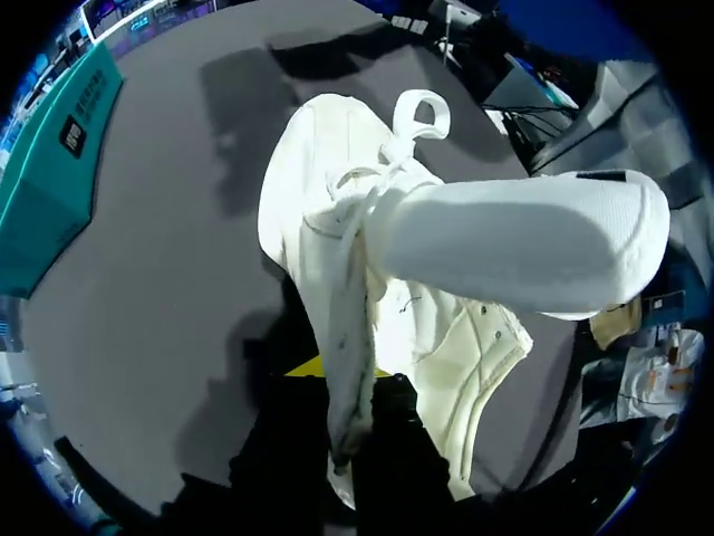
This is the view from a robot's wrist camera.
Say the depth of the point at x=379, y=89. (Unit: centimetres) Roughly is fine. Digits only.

25

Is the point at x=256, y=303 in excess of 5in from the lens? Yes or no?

yes

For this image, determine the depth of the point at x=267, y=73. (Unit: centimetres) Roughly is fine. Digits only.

23

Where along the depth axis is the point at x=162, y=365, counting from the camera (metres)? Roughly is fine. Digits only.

0.15

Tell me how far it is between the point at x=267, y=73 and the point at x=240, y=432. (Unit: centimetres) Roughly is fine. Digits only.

42

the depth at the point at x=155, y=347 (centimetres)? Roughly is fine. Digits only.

16

